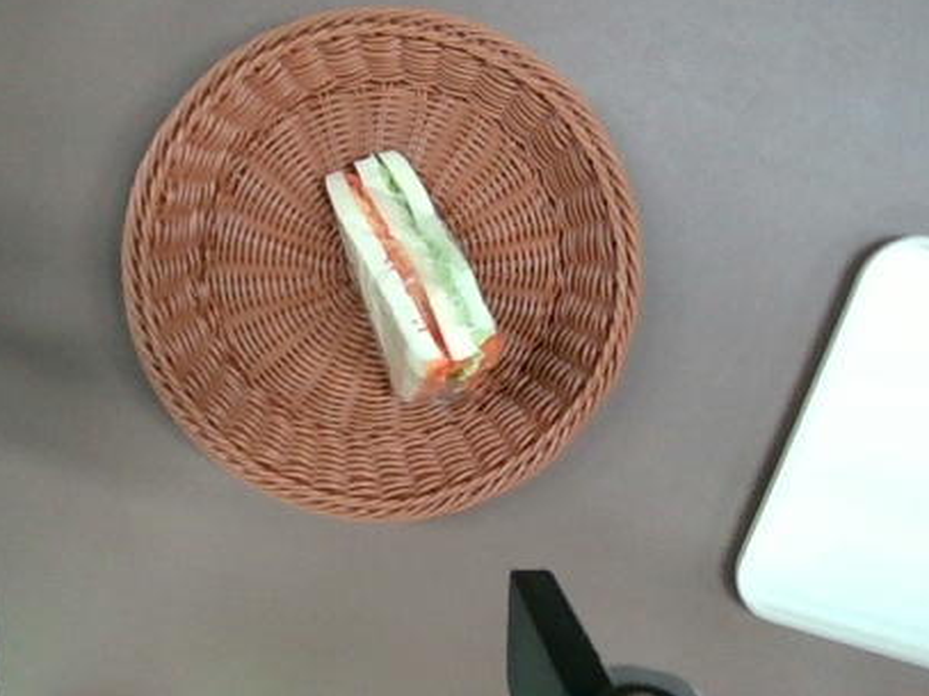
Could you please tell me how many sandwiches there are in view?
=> There is one sandwich in view.
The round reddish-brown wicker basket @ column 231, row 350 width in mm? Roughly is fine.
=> 291mm.
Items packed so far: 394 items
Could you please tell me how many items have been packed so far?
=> 394 items
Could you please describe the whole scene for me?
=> A round, reddish-brown woven basket sits on a plain grey surface with a wrapped sandwich inside it. A white object with rounded corners is partly visible at the right edge, and a dark gripper part shows at the bottom.
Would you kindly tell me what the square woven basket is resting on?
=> The basket is round; it's on a grey surface.
